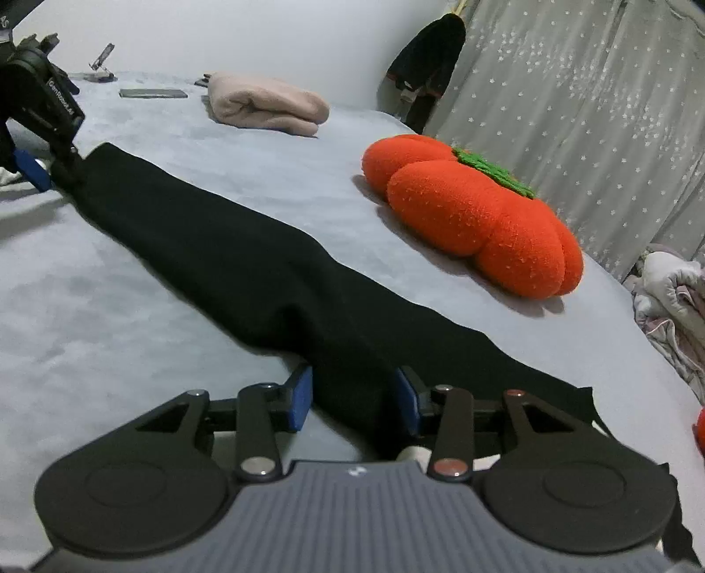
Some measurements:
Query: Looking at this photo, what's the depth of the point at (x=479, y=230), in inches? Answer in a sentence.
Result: The depth of the point at (x=479, y=230) is 13.4 in.
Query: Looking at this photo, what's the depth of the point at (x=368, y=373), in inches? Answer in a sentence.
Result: The depth of the point at (x=368, y=373) is 6.1 in.
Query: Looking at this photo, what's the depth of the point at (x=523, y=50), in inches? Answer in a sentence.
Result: The depth of the point at (x=523, y=50) is 65.7 in.
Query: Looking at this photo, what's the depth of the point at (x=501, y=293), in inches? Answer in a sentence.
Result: The depth of the point at (x=501, y=293) is 14.5 in.
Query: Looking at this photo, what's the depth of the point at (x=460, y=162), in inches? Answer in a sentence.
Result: The depth of the point at (x=460, y=162) is 17.0 in.
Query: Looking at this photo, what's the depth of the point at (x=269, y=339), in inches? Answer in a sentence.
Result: The depth of the point at (x=269, y=339) is 6.8 in.
